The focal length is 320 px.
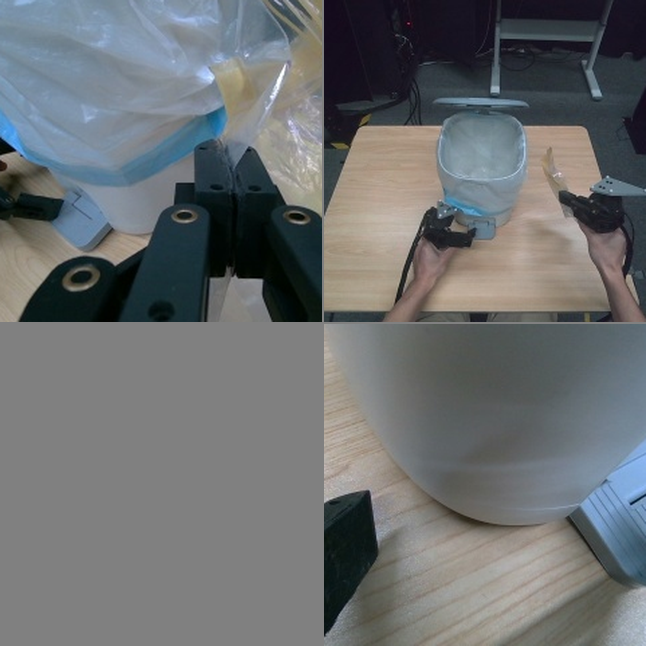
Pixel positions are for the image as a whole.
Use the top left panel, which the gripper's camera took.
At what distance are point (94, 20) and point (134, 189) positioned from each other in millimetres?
131

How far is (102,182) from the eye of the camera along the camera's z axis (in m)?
0.234

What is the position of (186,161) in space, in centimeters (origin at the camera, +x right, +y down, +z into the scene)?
(2.1, 0.1, 25.2)

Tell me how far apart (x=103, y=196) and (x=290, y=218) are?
0.196m

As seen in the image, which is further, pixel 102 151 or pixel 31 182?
pixel 31 182

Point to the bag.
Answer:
(295,128)

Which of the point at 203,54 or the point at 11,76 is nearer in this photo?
the point at 11,76

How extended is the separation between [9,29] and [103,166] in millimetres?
96

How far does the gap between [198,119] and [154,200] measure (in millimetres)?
79

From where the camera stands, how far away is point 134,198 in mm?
251

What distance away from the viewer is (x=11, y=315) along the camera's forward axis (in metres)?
0.277

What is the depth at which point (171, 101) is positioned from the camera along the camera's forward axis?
0.634ft

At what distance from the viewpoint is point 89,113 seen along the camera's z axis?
180 millimetres

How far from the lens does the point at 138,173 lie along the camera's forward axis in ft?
0.752

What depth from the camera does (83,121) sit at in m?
0.182

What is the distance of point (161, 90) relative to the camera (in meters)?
0.183

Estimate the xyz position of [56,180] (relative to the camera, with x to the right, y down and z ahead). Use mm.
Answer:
(-119, 22, 377)

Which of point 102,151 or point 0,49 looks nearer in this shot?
point 0,49
